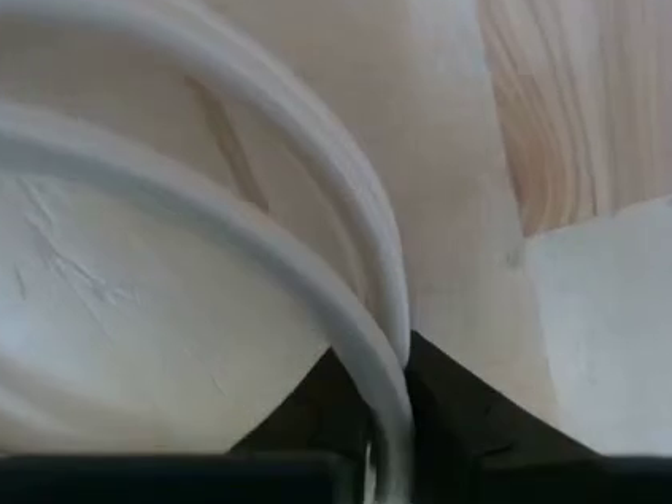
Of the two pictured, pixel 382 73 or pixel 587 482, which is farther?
pixel 382 73

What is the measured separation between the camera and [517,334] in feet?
0.364

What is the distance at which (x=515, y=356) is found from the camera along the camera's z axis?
0.114 metres

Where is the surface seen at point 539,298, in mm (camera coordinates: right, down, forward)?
(42, 10, 107)

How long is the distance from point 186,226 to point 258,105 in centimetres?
2.6

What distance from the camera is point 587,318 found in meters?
0.109

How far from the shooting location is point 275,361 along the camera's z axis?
11.0cm

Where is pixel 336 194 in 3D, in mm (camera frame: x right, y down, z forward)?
(0, -10, 91)

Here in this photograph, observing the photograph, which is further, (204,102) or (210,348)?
(210,348)

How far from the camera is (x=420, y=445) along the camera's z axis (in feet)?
0.262

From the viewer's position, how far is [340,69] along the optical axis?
85mm

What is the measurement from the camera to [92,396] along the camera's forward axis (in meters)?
0.114

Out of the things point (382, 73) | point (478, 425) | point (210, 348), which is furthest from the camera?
point (210, 348)

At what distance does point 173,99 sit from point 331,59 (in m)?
0.027

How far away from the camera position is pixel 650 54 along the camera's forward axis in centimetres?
8.5

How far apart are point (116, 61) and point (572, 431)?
0.415ft

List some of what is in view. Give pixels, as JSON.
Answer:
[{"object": "white strand", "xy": [372, 355]}]
